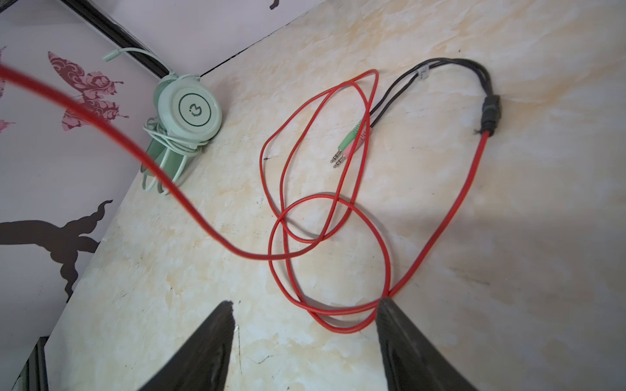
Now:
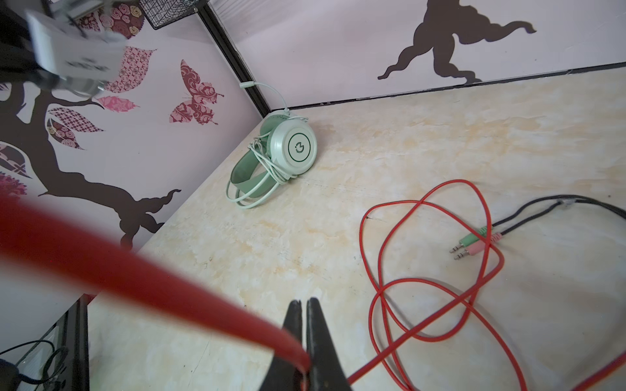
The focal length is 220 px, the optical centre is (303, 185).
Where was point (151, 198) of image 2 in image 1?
[79, 218]
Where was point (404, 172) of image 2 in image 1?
[296, 100]
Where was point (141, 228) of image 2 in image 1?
[80, 252]
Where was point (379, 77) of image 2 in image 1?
[271, 7]
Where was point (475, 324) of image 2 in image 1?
[352, 221]
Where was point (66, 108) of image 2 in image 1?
out of view
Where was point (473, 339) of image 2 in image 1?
[349, 237]
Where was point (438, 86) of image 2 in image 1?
out of view
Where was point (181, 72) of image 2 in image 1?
[54, 67]
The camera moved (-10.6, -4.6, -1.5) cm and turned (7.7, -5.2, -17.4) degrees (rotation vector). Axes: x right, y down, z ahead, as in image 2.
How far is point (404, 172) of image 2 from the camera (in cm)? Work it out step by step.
Same point in image 1: (296, 100)
Lens distortion: small
Corrected for the turn = (296, 100) rotated by (-7.7, 5.2, 17.4) degrees = (336, 136)
Disparity in x = 336 − 404 = -68 px
Pixels from centre = 336 − 303 = 33 px
Depth = (focal length × move right − pixels from centre × move ahead) / disparity = (220 × (-10.6) − 33 × (-1.5)) / (-68) = (-2332 − (-49.5)) / (-68) = -2282.5 / (-68) = 33.6 cm
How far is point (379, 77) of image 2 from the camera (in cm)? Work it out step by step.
Same point in image 1: (271, 7)
Lens distortion: small, but non-square pixels can throw off triangulation
Estimated depth ≈ 51.8 cm
